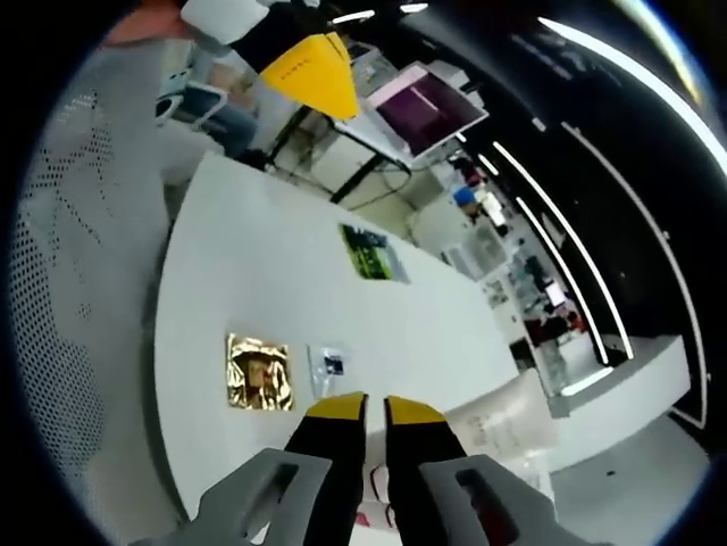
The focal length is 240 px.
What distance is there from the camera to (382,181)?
346.2cm

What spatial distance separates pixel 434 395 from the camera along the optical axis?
0.362 meters

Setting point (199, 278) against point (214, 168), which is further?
point (214, 168)

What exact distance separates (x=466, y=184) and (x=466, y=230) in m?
0.741

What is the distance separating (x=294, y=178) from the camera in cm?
172.3

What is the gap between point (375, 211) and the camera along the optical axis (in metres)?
2.619

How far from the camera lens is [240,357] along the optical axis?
17.9 cm

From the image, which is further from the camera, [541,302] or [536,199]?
[536,199]

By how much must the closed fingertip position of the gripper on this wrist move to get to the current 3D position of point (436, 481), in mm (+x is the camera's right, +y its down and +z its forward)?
(4, -3, -81)

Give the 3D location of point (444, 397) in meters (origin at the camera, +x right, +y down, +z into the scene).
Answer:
(0.117, 0.200, 0.380)

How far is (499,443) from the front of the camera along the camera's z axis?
11.4 centimetres

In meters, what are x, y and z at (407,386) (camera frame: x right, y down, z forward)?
(0.042, 0.147, 0.325)

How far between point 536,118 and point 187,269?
62.3 centimetres

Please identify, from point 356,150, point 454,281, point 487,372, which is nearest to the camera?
point 487,372

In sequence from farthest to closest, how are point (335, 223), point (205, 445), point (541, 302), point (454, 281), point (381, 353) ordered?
point (541, 302) → point (454, 281) → point (335, 223) → point (381, 353) → point (205, 445)

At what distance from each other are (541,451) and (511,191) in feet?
18.892

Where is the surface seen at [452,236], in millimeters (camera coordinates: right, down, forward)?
(858, -557, 2659)

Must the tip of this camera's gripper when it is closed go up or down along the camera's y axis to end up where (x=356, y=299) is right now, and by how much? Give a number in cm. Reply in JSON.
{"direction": "up", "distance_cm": 3.3}

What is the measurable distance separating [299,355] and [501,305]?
7.858 ft

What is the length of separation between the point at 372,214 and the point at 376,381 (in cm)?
239.5

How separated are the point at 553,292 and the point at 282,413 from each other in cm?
532.2

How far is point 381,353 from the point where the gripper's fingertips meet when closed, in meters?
0.199

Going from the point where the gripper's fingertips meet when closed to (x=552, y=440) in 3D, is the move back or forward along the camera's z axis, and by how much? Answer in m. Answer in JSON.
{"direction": "back", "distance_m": 0.030}

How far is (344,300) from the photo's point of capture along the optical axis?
0.325 meters

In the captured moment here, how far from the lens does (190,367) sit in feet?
0.457

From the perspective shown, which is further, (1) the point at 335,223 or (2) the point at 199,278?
(1) the point at 335,223

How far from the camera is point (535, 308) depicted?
272.9 centimetres
